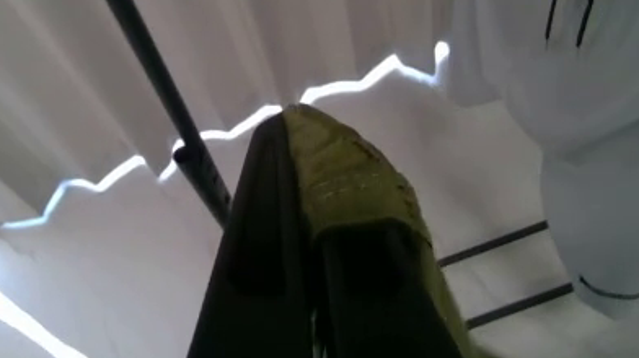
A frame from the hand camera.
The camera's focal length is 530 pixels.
Input: Is the point at [483, 186] further back in the scene than the point at [35, 38]? Answer yes or no.
Output: yes
Input: Is it the point at [105, 39] or the point at [605, 12] that's closer to the camera?
Output: the point at [605, 12]
Input: Would you say the point at [473, 287] or the point at [546, 46] is farther from the camera?
Output: the point at [473, 287]
